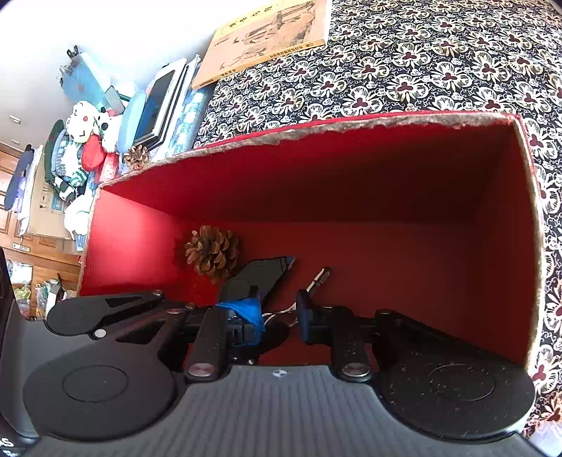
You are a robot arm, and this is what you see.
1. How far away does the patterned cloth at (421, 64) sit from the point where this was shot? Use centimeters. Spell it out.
twenty centimetres
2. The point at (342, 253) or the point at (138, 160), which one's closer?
the point at (342, 253)
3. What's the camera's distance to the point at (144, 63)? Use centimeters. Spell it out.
fifty-one centimetres
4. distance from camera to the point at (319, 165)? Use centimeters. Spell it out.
twelve centimetres
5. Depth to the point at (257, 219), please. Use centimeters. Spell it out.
twenty-three centimetres
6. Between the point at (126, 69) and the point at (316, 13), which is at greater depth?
the point at (126, 69)
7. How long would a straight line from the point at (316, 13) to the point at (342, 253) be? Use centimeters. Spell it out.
thirty-three centimetres
